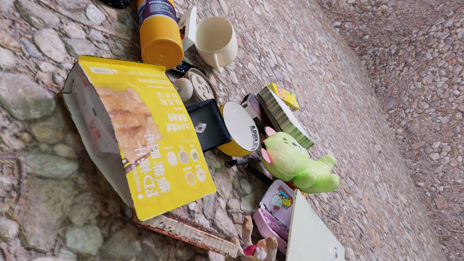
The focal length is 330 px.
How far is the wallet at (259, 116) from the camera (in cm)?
89.5
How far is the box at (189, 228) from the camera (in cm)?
48.9
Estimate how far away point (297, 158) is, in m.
0.69
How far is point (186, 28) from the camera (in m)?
0.76
